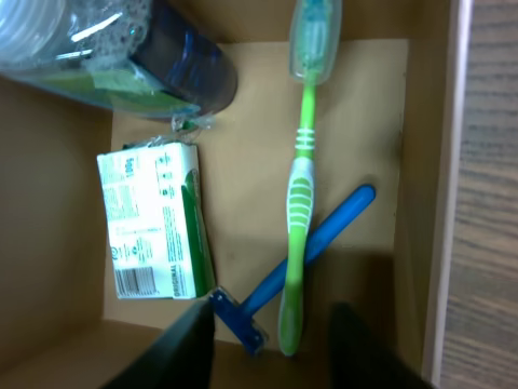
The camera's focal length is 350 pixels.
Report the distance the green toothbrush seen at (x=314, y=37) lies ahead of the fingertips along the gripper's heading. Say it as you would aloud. three inches
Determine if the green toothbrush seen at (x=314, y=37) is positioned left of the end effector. no
